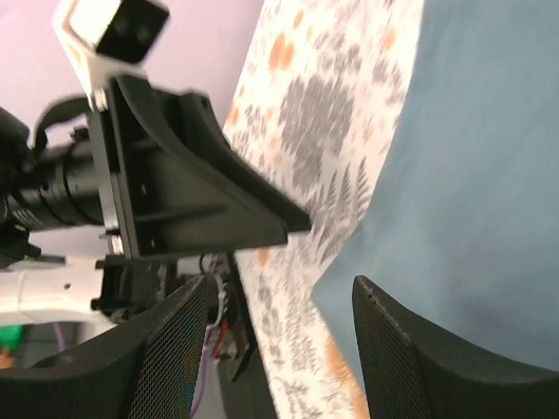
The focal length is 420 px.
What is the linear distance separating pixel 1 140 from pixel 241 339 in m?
0.306

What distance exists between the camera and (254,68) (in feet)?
1.897

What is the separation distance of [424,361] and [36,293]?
1.504 feet

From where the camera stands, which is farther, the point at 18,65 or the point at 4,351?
the point at 4,351

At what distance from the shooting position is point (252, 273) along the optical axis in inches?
18.34

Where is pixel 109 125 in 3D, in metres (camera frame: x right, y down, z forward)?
(-0.090, -0.044, 0.222)

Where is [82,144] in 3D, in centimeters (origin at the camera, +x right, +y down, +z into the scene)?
(-11.7, -3.9, 24.9)

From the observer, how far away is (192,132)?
0.846ft

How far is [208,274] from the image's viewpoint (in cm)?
52.3

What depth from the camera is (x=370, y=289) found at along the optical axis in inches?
4.92

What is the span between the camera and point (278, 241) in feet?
0.676

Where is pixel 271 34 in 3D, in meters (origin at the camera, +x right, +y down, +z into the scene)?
(-0.011, -0.221, 0.534)

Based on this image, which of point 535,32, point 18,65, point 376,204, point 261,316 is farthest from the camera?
point 18,65

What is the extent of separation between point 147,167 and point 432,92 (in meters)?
0.155

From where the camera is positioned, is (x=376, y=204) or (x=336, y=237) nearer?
(x=376, y=204)

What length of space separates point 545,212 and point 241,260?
0.383 m

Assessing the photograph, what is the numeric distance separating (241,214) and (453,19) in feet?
0.476

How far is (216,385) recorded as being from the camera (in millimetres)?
523

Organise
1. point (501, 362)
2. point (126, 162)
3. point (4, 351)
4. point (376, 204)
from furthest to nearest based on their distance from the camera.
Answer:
point (4, 351)
point (376, 204)
point (126, 162)
point (501, 362)

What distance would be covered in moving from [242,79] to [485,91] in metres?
0.472

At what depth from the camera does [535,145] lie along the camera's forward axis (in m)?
0.169

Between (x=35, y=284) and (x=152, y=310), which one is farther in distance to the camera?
(x=35, y=284)

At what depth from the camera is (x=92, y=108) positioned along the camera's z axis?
222 millimetres
